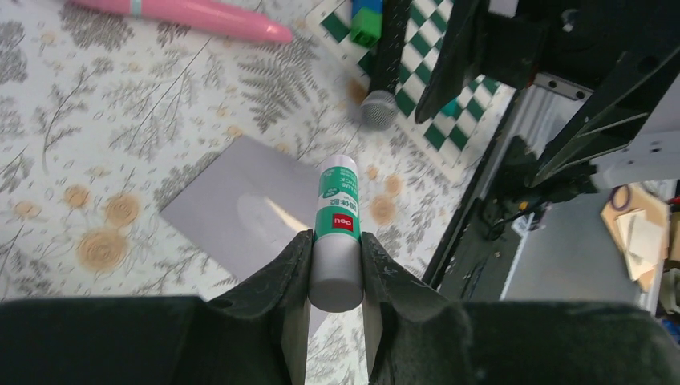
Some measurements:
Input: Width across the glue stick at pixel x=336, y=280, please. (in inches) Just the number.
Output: 0.7
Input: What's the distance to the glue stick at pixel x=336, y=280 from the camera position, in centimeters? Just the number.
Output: 12.0
